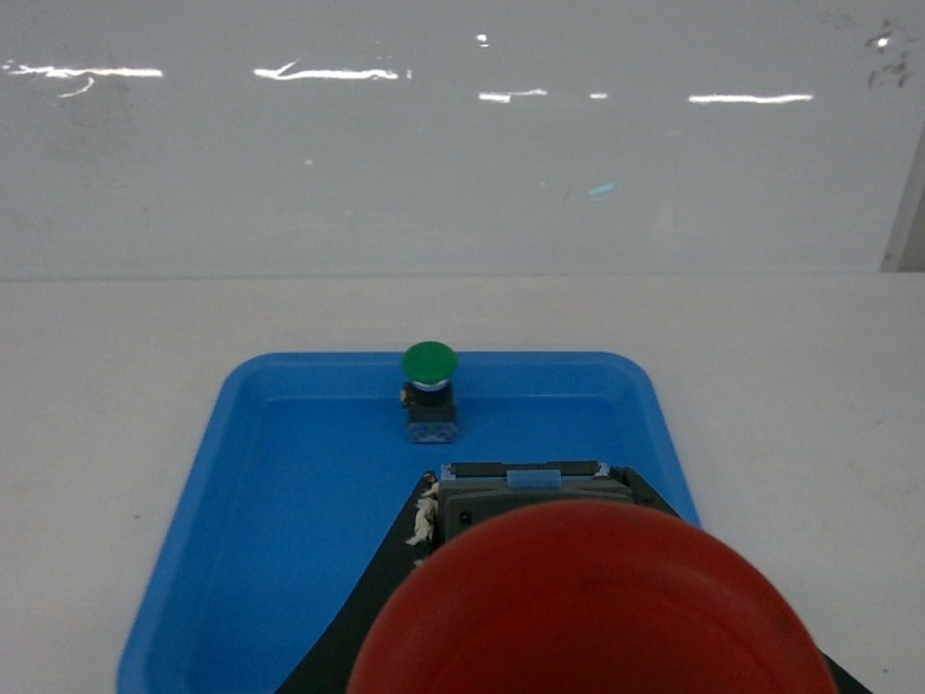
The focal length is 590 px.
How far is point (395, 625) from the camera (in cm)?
6.4
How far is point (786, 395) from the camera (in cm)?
49.2
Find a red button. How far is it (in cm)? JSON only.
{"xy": [593, 599], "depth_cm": 6.4}
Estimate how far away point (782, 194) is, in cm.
60.5
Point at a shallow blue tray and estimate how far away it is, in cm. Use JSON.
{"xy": [190, 580], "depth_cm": 34.3}
